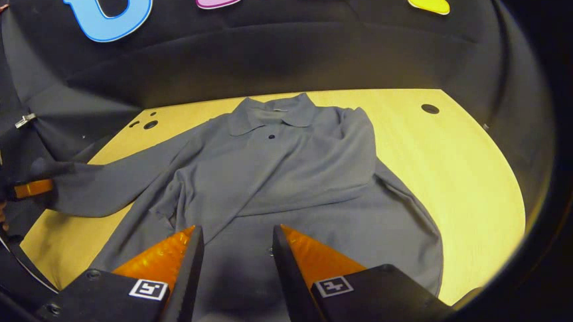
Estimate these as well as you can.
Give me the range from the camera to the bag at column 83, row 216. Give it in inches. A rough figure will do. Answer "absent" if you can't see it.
absent
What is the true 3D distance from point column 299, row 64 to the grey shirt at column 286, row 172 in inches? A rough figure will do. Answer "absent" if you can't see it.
The distance is about 15in.
